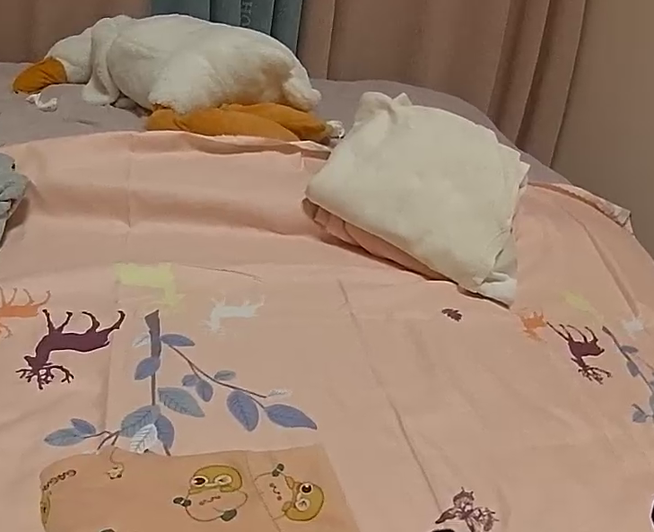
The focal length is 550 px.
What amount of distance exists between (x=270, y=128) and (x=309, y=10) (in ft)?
2.388

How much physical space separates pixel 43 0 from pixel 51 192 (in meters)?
0.861

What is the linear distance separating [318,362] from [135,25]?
2.597ft

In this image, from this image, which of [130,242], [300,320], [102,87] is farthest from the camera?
[102,87]

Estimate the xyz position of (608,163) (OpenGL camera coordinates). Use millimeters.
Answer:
(874, 345, -1520)

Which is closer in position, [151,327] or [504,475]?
[504,475]

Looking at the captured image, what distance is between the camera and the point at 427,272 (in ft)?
2.251

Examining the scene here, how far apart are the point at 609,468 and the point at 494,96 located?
4.542ft

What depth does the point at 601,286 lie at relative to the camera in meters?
0.782

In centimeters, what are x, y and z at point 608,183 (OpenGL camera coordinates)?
(87.1, 28.6, -152.5)

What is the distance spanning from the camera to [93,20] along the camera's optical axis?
48.13 inches

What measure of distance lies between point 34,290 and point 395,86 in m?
1.179

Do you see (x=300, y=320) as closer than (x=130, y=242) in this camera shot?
Yes

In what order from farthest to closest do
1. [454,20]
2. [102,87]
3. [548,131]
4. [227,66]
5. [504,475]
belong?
1. [548,131]
2. [454,20]
3. [102,87]
4. [227,66]
5. [504,475]

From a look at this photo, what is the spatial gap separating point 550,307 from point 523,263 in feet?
0.290

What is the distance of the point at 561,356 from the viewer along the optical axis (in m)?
0.609

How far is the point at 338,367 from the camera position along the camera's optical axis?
1.637 ft

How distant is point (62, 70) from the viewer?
1058 millimetres

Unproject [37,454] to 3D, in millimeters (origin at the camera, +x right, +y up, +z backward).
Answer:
(-202, -129, -331)

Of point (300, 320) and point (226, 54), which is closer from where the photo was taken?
point (300, 320)

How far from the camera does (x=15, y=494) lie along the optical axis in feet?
0.969

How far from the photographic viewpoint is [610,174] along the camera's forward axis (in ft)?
4.980

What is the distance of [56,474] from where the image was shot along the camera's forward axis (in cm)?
29.8
